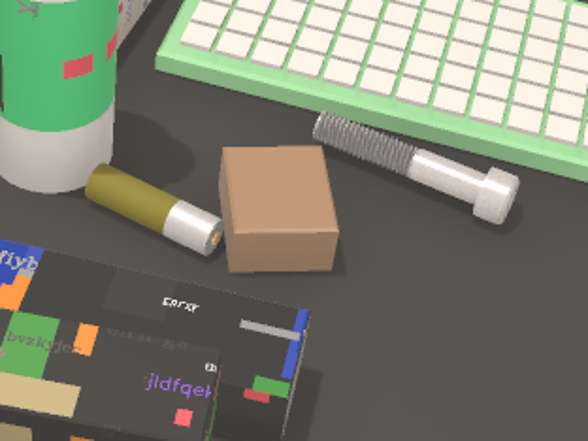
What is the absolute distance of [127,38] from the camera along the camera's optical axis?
2.599 feet

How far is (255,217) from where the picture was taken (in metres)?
0.675

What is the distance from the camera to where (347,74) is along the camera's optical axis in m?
0.767

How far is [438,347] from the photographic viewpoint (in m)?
0.674

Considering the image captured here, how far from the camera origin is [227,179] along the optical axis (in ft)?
2.267

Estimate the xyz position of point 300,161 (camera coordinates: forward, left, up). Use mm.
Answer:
(702, -3, 28)

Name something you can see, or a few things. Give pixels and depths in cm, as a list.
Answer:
- keyboard [472, 65]: 78.3 cm
- battery [155, 208]: 68.9 cm

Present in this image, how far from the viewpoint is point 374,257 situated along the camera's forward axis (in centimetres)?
70.6

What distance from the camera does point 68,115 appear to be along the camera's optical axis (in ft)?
2.219

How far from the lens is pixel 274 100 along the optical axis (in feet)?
2.533
